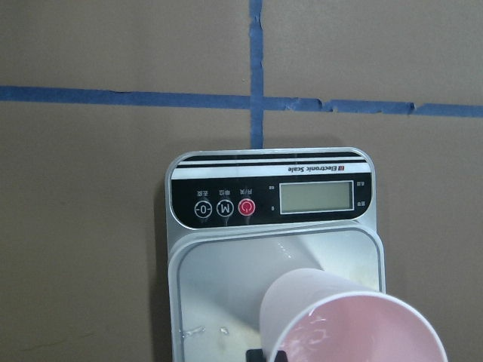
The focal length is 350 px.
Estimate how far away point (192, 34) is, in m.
0.25
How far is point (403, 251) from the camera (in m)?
0.28
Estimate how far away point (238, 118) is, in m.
0.26
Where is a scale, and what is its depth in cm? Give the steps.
Pixel: (255, 215)
Opposite edges: (168, 258), (382, 251)
Size in pixels = sqrt((382 - 168)^2 + (258 - 251)^2) = 214 px
Physical size ≈ 14.4 cm
Distance = focal length * physical size / size in pixels = 350 * 14.4 / 214 = 23.6 cm
